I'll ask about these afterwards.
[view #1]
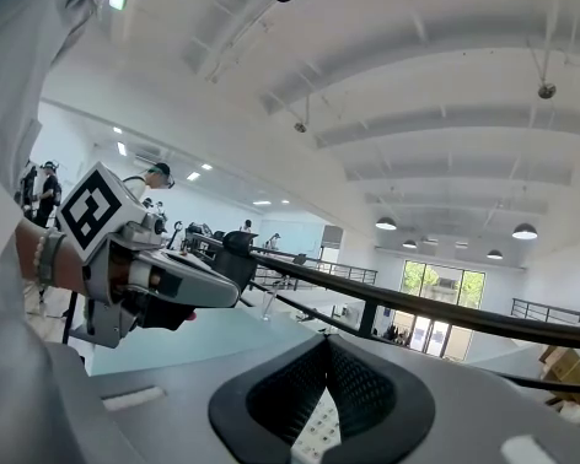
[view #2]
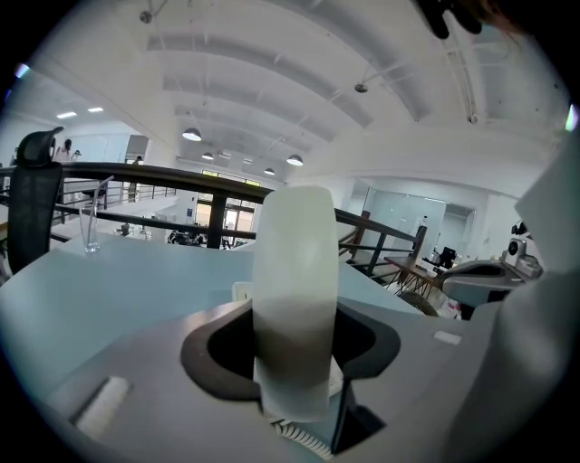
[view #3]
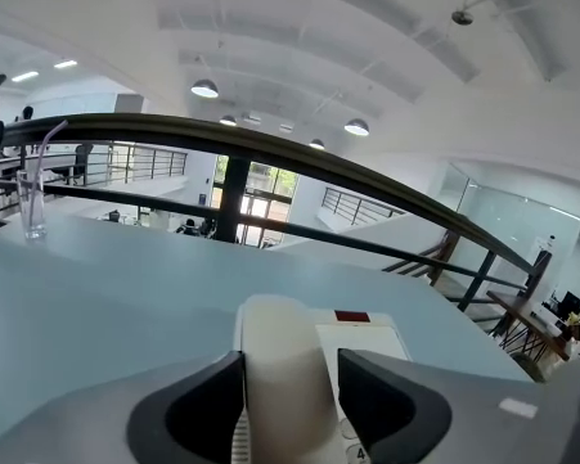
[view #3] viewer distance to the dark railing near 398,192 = 0.57 m
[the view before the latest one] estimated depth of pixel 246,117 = 3.92 m
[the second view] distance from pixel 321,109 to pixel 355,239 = 3.69 m
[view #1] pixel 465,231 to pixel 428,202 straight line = 1.96 m
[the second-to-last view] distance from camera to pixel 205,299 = 0.25 m
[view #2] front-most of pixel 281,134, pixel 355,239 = pixel 355,239
